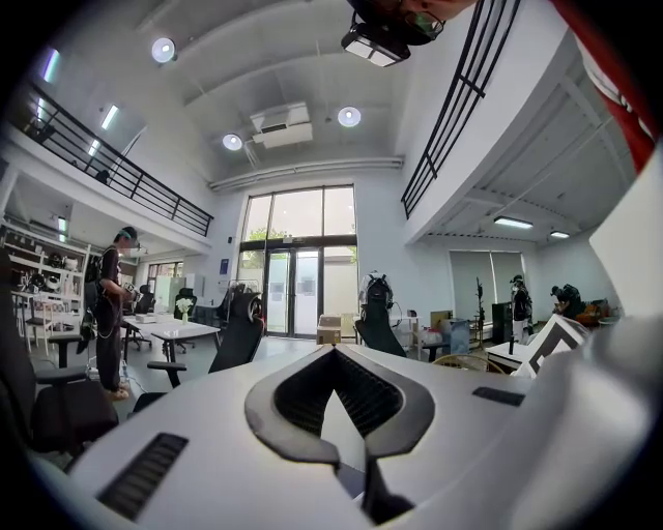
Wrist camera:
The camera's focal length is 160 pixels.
Prompt: What's the distance to the spot at (435, 301) from the camera position? Measure in meters. A rough figure will do.
Response: The distance from the camera to the spot at (435, 301) is 3.6 m.

Prompt: Quick one: depth of the spot at (258, 261)? Measure in meters. A rough figure will do.
Response: Seen from the camera, the spot at (258, 261) lies at a depth of 4.5 m.

Prompt: Depth ordering question: the spot at (357, 243) in front of the spot at (329, 316) relative to the camera? Reply YES or NO.
Response: NO

Prompt: Let me know the depth of the spot at (381, 182). Measure in meters. A rough figure will do.
Response: The camera depth at the spot at (381, 182) is 4.3 m.

Prompt: distance camera the spot at (285, 175)
Measure in meters. A rough figure will do.
Response: From the lens, the spot at (285, 175) is about 4.5 m away.

Prompt: distance from camera to the spot at (297, 334)? Measure in meters. A rough figure will do.
Response: Along the camera's viewing axis, the spot at (297, 334) is 4.0 m out.

Prompt: The spot at (258, 261) and the spot at (329, 316): distance? Measure in meters. A rough figure will do.
Response: From the spot at (258, 261) to the spot at (329, 316) it is 2.7 m.

